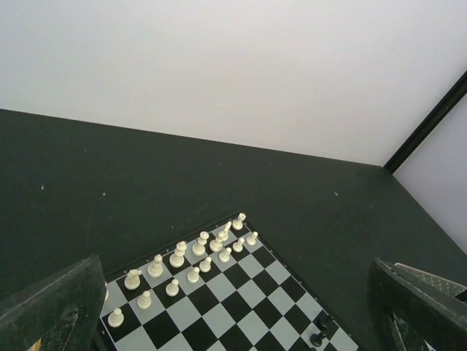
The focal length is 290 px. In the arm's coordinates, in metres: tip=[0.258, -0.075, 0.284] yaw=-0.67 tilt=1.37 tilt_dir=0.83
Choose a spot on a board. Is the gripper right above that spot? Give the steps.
Board: at (250, 303)
Where the gripper would land: below the image
Gap right in the image: about 0.114 m
Gap up in the image: about 0.145 m
Image right, in the arm's axes = (cos(yaw), sin(yaw)) = (cos(-0.67), sin(-0.67)) = (0.784, -0.621)
Image up, in the arm's axes = (-sin(yaw), cos(yaw)) = (0.621, 0.784)
Move = gap right * image right + gap up * image up = 0.114 * (0.784, -0.621) + 0.145 * (0.621, 0.784) = (0.179, 0.043) m
Goal = tip + move = (0.258, -0.075) + (0.179, 0.043) = (0.437, -0.032) m
Length of the move = sqrt(0.179^2 + 0.043^2) = 0.184 m
Lined up (within 0.02 m)? 0.184 >= 0.02, so no
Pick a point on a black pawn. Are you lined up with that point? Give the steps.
Black pawn: at (317, 339)
Where the gripper would land: below the image
Gap right in the image: about 0.203 m
Gap up in the image: about 0.110 m
Image right, in the arm's axes = (cos(yaw), sin(yaw)) = (cos(-0.67), sin(-0.67)) = (0.784, -0.621)
Image up, in the arm's axes = (-sin(yaw), cos(yaw)) = (0.621, 0.784)
Move = gap right * image right + gap up * image up = 0.203 * (0.784, -0.621) + 0.110 * (0.621, 0.784) = (0.227, -0.040) m
Goal = tip + move = (0.258, -0.075) + (0.227, -0.040) = (0.485, -0.115) m
Length of the move = sqrt(0.227^2 + (-0.040)^2) = 0.230 m
Lined up (within 0.02 m)? 0.230 >= 0.02, so no
